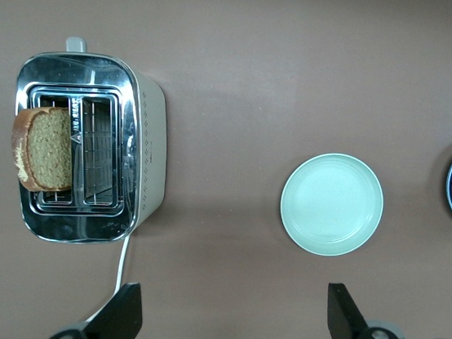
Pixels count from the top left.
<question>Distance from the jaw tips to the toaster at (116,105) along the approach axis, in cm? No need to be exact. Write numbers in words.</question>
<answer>Twenty-five centimetres</answer>
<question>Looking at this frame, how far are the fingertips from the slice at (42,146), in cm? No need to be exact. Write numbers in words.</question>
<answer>Thirty-four centimetres</answer>
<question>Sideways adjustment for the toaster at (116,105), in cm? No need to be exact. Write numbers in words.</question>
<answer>Left: seventeen centimetres</answer>
